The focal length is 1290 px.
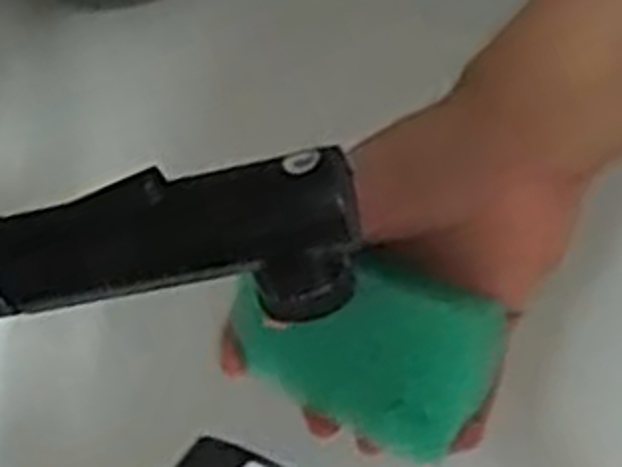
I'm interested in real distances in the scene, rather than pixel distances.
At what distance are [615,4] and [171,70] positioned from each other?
9.67 inches

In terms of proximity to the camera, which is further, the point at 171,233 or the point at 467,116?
the point at 467,116

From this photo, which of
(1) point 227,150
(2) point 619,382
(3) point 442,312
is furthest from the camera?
(1) point 227,150

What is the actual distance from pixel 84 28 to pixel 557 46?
250mm

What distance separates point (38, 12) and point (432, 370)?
27.6cm

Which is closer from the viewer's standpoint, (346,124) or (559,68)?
(559,68)

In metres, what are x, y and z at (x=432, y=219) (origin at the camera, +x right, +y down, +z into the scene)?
(0.042, -0.005, 0.466)

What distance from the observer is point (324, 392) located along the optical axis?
484 mm

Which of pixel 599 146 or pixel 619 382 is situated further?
pixel 619 382

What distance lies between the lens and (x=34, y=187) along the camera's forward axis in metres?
0.605

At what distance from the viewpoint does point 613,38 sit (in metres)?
0.449

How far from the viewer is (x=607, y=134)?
461 mm

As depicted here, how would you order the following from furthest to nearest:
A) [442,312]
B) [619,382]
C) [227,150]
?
[227,150], [619,382], [442,312]

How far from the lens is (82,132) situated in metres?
0.614

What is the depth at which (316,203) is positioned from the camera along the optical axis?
349 mm

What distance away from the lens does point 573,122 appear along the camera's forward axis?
45.7 cm

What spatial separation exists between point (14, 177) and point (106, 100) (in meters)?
0.059

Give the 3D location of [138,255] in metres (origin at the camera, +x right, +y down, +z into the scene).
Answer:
(-0.048, 0.006, 0.357)

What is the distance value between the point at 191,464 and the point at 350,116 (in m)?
0.326

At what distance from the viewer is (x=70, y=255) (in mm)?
361

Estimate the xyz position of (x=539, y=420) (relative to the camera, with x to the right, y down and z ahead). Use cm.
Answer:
(9.8, 8.1, 58.7)

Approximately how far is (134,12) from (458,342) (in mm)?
262

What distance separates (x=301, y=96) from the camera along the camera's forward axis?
645mm
